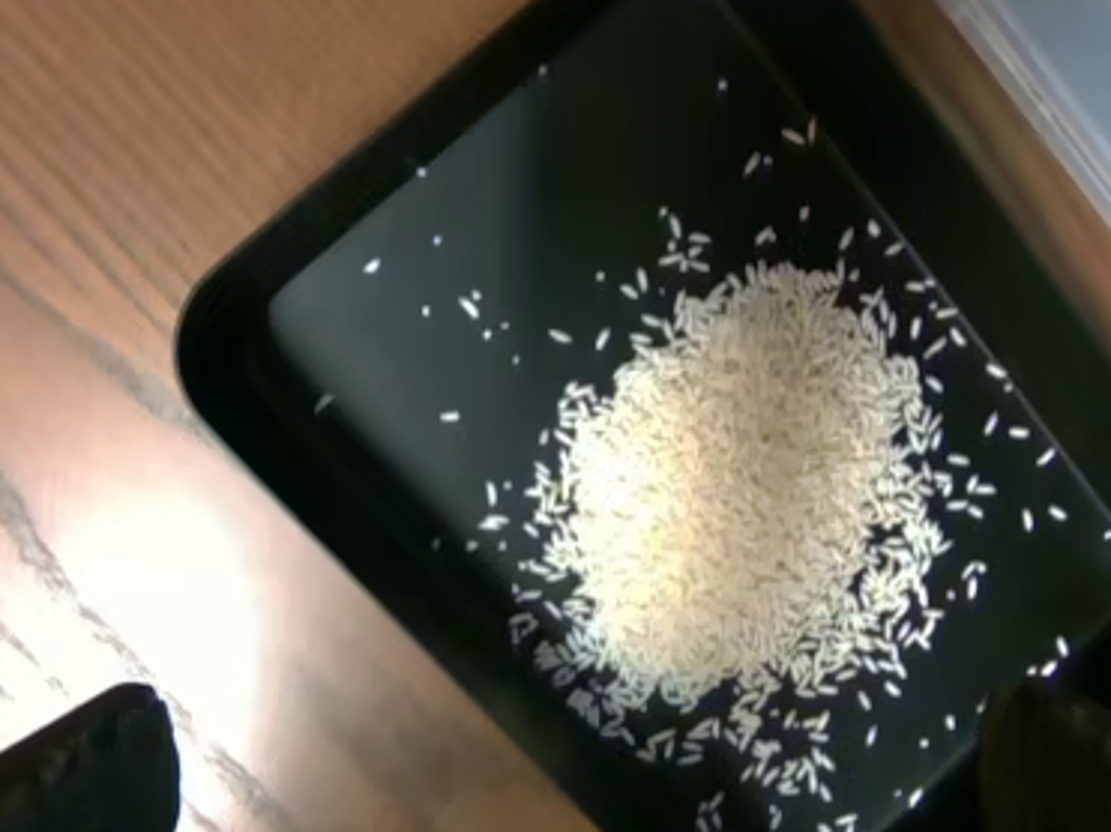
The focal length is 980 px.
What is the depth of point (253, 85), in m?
0.26
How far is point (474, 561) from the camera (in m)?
0.28
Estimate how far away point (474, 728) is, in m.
0.29
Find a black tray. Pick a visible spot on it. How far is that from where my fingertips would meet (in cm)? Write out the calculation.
Where the fingertips would meet: pixel (562, 731), depth ~ 9.5 cm
Black tray: pixel (696, 40), depth ~ 27.3 cm
Ahead = object depth - fingertip depth = 27.3 - 9.5 = 17.8 cm
Right of the fingertips ~ 3.6 cm
Down from the fingertips ~ -13.1 cm
Straight-line distance = sqrt(ahead**2 + right**2 + down**2) = sqrt(17.8**2 + 3.6**2 + (-13.1)**2) = 22.4 cm
